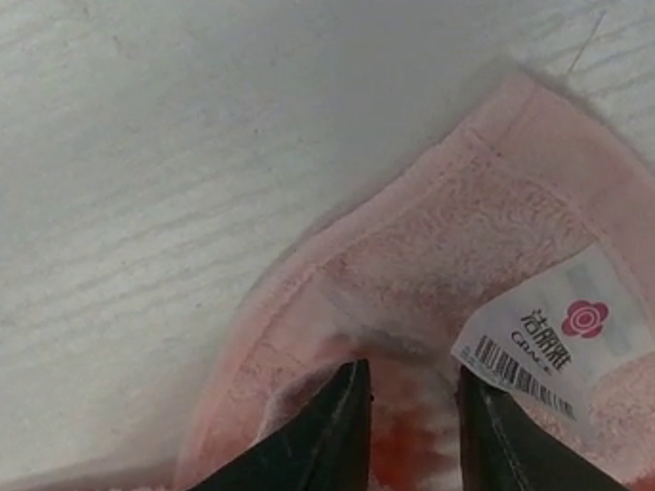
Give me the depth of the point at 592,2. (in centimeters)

12

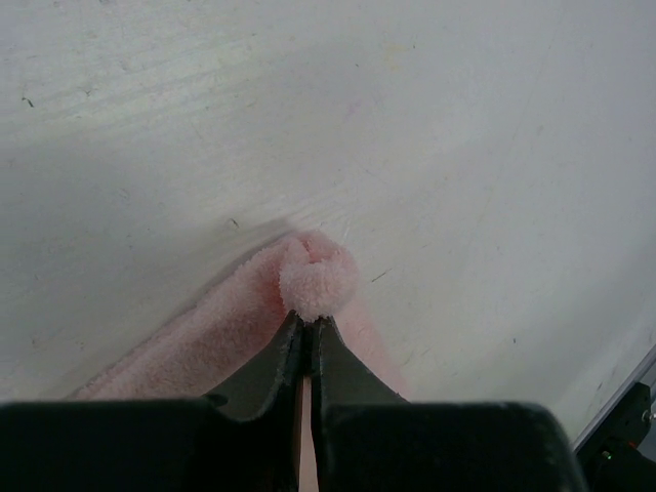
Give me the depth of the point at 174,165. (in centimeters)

15

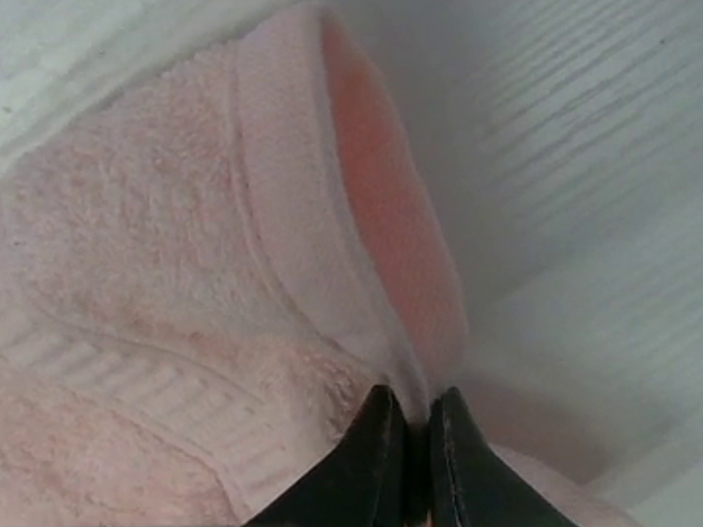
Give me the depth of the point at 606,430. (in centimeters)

17

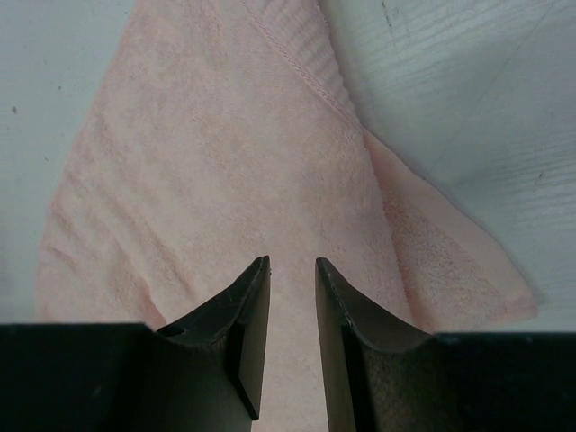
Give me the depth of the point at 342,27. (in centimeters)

16

